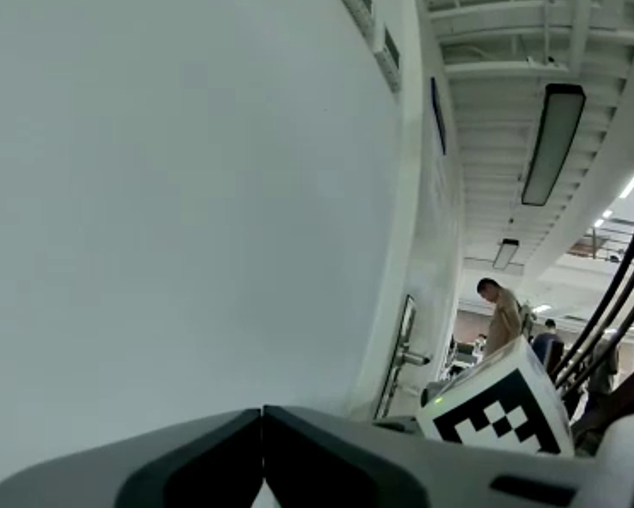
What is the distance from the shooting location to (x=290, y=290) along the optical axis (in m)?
0.200

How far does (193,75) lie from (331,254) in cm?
18.6

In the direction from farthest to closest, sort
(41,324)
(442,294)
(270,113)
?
(442,294), (270,113), (41,324)

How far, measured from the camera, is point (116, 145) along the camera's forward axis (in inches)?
3.36

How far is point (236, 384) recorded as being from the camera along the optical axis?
15.5cm

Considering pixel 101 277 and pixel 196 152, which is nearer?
pixel 101 277

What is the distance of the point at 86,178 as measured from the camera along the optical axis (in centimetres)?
7.6

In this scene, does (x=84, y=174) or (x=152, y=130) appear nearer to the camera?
(x=84, y=174)

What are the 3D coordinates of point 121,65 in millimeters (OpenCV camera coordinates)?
(-81, -88, 81)

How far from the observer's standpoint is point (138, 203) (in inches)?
3.80

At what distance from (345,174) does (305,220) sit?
0.086 meters

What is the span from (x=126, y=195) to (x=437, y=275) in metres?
1.068

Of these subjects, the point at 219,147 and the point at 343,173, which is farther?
the point at 343,173

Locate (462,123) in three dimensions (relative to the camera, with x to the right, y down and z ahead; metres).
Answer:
(1.131, -0.991, 1.821)

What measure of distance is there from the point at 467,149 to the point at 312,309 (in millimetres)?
2454

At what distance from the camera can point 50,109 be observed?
0.196ft

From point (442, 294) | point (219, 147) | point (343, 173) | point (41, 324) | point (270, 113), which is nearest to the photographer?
point (41, 324)

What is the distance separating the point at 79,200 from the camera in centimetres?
7.4

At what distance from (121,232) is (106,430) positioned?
3.85 inches

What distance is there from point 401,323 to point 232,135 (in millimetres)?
513

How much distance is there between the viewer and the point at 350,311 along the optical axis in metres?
0.306

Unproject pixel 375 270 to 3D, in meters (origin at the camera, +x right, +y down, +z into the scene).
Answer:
(0.084, 0.022, 0.370)

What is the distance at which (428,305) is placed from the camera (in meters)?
0.900
